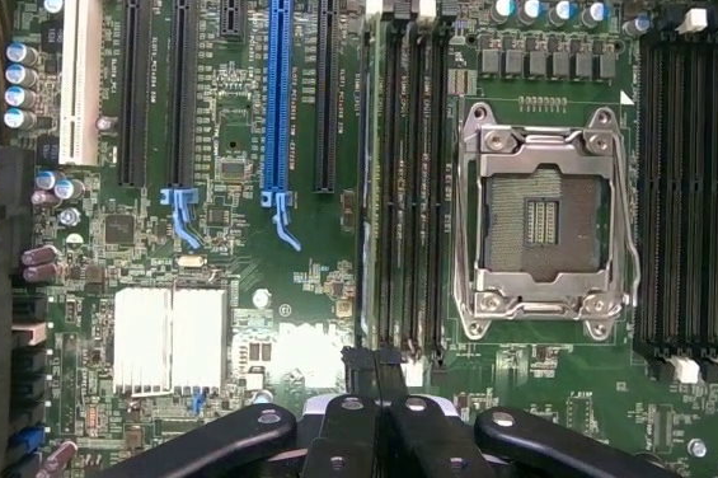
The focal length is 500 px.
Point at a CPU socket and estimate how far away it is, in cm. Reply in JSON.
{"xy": [543, 224], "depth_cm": 21.9}
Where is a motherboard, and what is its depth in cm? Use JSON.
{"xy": [418, 116], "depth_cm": 21.8}
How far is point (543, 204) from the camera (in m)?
0.218
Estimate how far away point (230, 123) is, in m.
0.217
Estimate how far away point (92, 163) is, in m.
0.208
